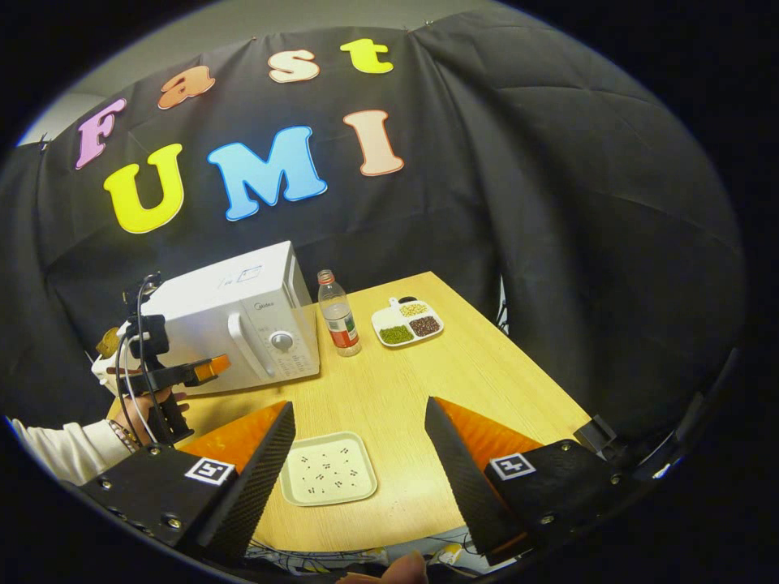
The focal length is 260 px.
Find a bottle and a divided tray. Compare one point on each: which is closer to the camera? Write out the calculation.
Bottle: pixel (340, 314), depth ≈ 52.0 cm
Divided tray: pixel (407, 322), depth ≈ 62.2 cm
Depths: 52.0 < 62.2
Closer to the camera: bottle
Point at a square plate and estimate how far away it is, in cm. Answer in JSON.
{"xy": [329, 468], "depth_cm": 32.5}
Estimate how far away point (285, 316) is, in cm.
43.9
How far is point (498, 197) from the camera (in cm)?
65.4
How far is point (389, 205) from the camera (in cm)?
73.4
